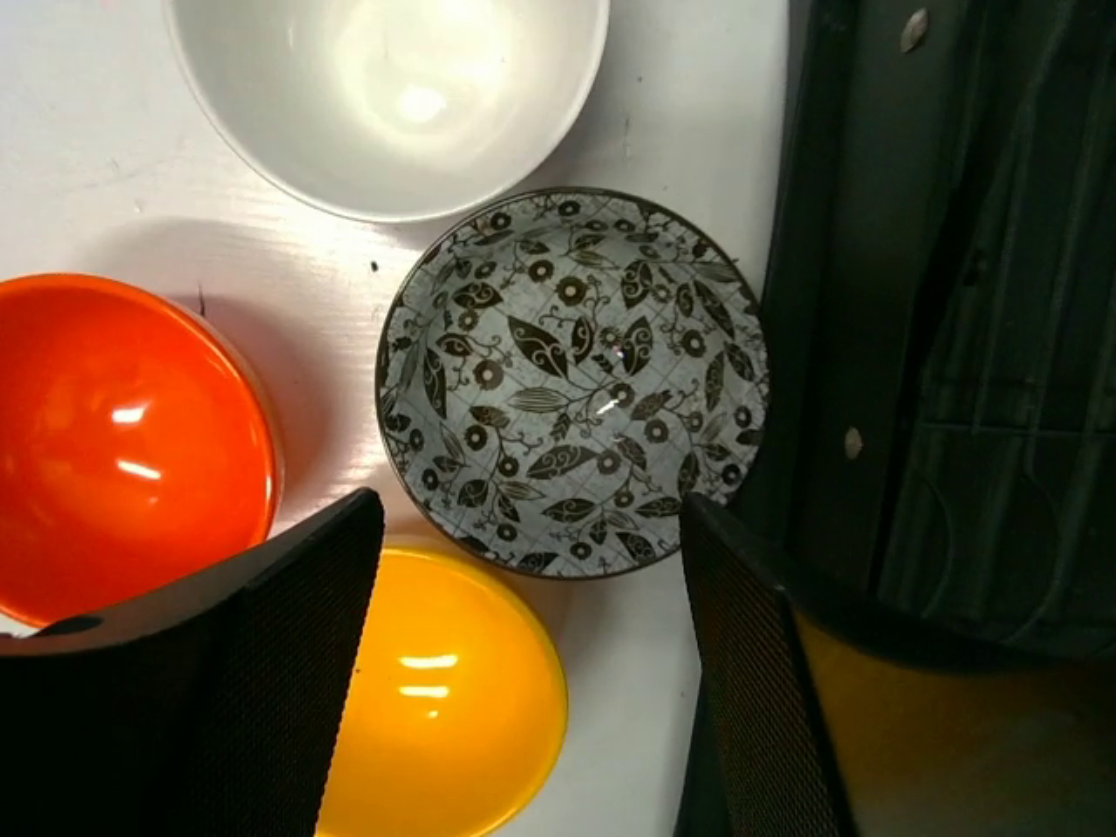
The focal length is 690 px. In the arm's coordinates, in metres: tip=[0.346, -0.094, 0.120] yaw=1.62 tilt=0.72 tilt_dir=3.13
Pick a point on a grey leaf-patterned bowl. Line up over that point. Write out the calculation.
Grey leaf-patterned bowl: at (571, 365)
Going straight down, the gripper lands at: (526, 427)
Gap right in the image ≈ 0.016 m
Gap up in the image ≈ 0.022 m
Image right, in the arm's axes = (cos(yaw), sin(yaw)) = (cos(1.62), sin(1.62)) = (-0.049, 0.999)
Image up, in the arm's axes = (-sin(yaw), cos(yaw)) = (-0.999, -0.049)
Move = gap right × image right + gap up × image up = 0.016 × (-0.049, 0.999) + 0.022 × (-0.999, -0.049) = (-0.023, 0.015) m
Goal = tip + move = (0.346, -0.094) + (-0.023, 0.015) = (0.323, -0.079) m
Distance to move = √((-0.023)² + 0.015²) = 0.027 m
Lined up before the move (within 0.02 m)? 0.027 ≥ 0.02, so no
